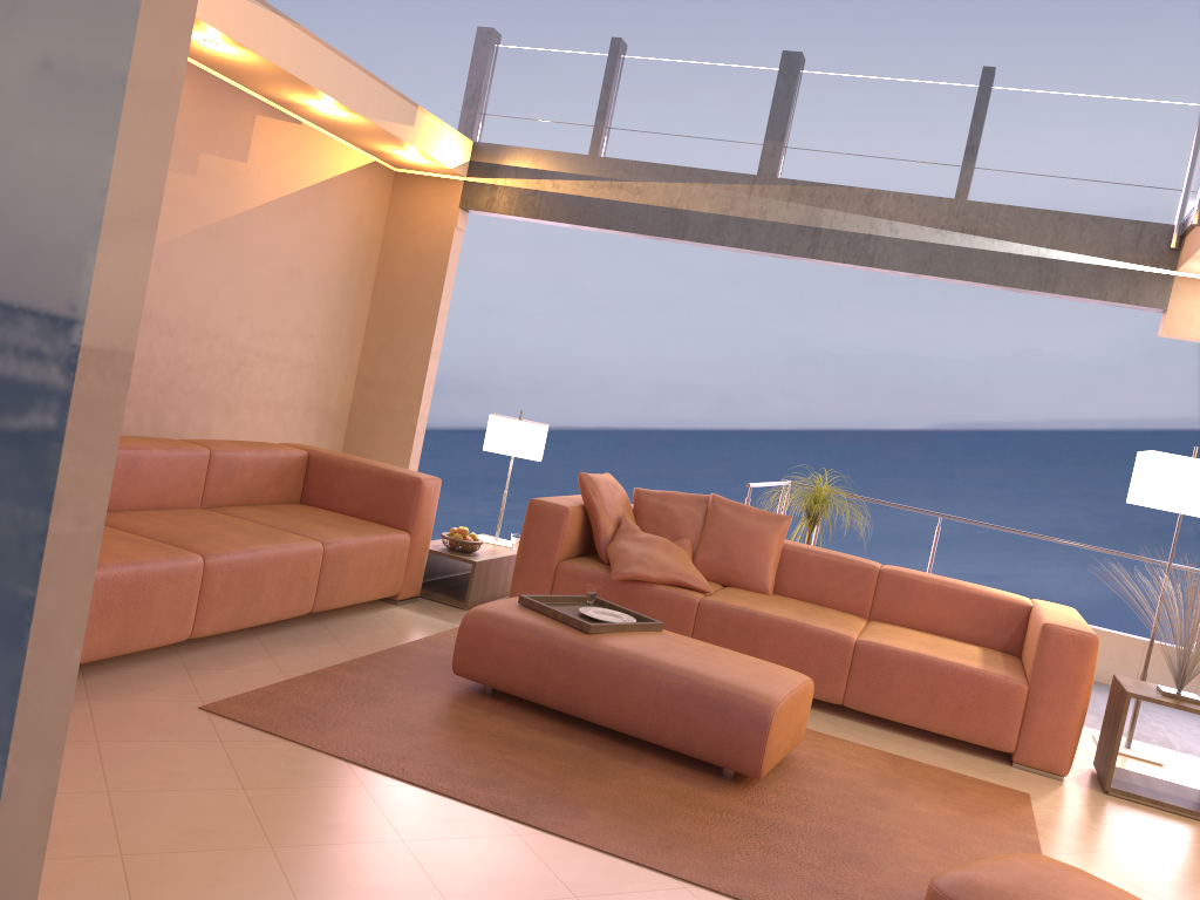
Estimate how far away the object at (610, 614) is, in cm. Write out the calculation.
Edge pixels: (578, 609), (636, 621)
True span ≈ 24.0 cm
Apparent span = sqrt((636 - 578)^2 + (621 - 609)^2) = 59 px
Focal length ≈ 1040 px
Depth = focal length * true span / apparent span = 1040 * 24.0 / 59 = 423.1 cm
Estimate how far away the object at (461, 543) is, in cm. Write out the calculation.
Edge pixels: (441, 538), (480, 548)
True span ≈ 22.4 cm
Apparent span = sqrt((480 - 441)^2 + (548 - 538)^2) = 40 px
Depth = focal length * true span / apparent span = 1040 * 22.4 / 40 = 582.4 cm
